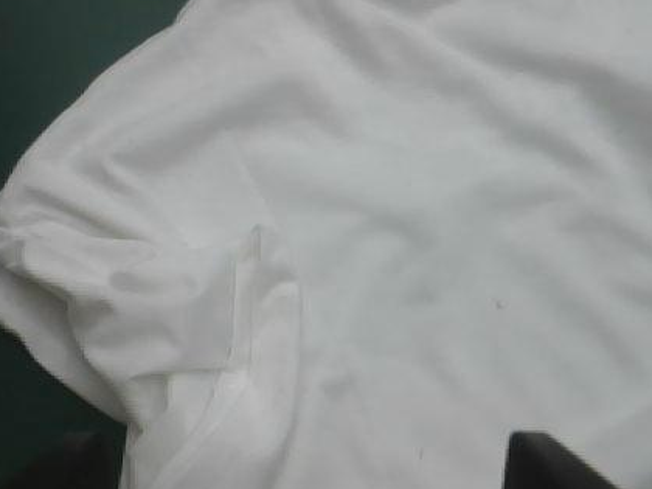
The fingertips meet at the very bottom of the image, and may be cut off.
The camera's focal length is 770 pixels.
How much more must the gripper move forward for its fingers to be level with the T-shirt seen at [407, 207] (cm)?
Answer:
20.2cm.
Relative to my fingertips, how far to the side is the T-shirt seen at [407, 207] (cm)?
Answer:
Right: 4.2cm.
